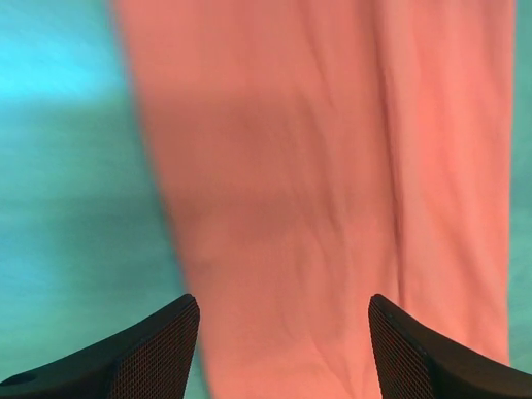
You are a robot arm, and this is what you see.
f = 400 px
How much space is there between your fingertips and the orange cloth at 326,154? (in cm)
Answer: 10.9cm
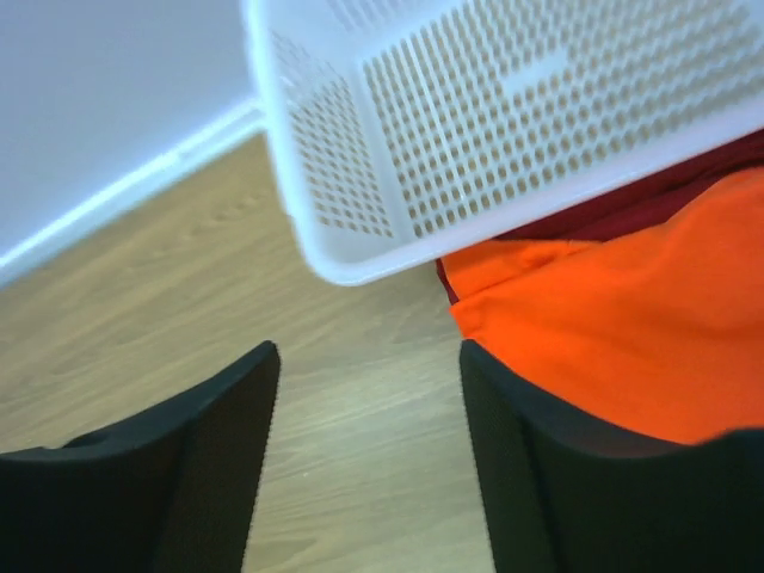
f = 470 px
How much space is there between your fingertips and the maroon t-shirt at 645,197? (in cm)
Answer: 21.3cm
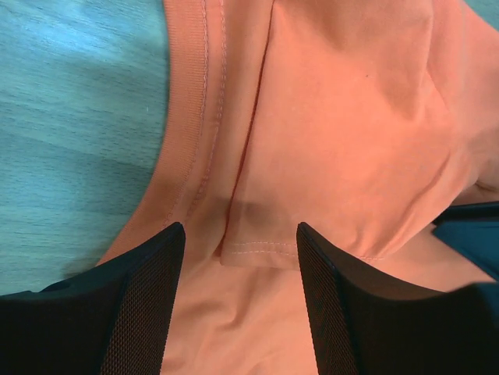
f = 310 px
How much space is there between your fingertips and the folded sleeve at 257,250? (in cm)
Answer: 3.3cm
